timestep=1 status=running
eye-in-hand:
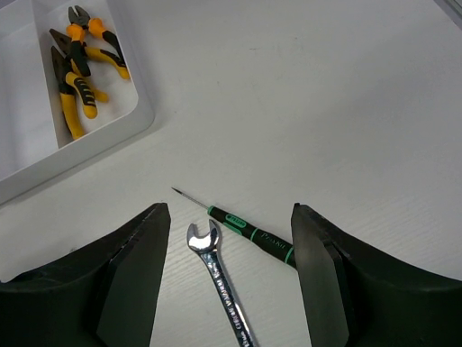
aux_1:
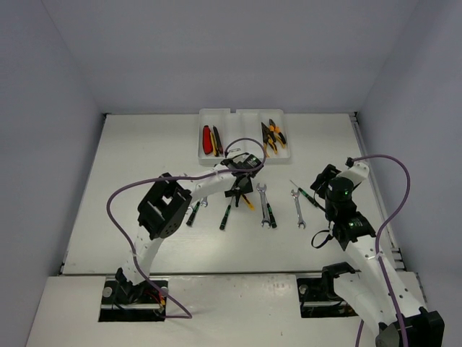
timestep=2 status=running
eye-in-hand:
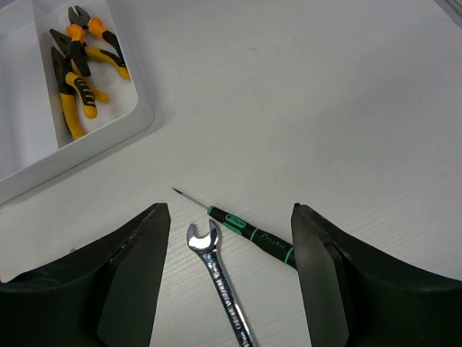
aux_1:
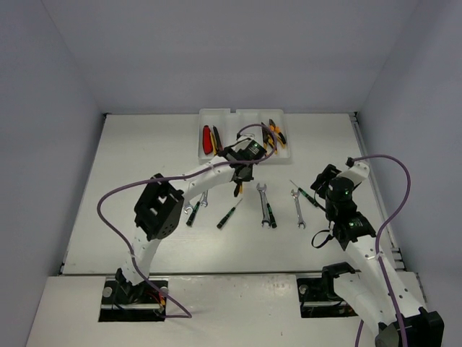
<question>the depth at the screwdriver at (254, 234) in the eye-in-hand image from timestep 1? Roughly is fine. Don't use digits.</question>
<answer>thirty centimetres</answer>
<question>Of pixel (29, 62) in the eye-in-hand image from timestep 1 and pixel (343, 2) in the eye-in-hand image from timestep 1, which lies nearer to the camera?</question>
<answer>pixel (343, 2) in the eye-in-hand image from timestep 1</answer>
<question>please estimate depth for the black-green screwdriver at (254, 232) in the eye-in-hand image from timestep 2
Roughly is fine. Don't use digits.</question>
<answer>thirty centimetres</answer>
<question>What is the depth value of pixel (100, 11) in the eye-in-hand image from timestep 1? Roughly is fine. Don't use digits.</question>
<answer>forty-six centimetres</answer>
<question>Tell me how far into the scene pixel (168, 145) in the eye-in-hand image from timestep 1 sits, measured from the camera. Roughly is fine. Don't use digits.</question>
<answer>thirty-seven centimetres</answer>
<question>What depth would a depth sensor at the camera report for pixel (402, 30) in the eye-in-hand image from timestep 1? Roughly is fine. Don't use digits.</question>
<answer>thirty-four centimetres</answer>
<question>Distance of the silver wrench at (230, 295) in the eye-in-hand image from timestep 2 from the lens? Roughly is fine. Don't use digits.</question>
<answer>thirty centimetres</answer>
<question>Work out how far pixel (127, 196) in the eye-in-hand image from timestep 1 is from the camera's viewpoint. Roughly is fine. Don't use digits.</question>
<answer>thirty-six centimetres</answer>
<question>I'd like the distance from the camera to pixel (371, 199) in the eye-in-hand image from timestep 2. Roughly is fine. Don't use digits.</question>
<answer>thirty centimetres</answer>
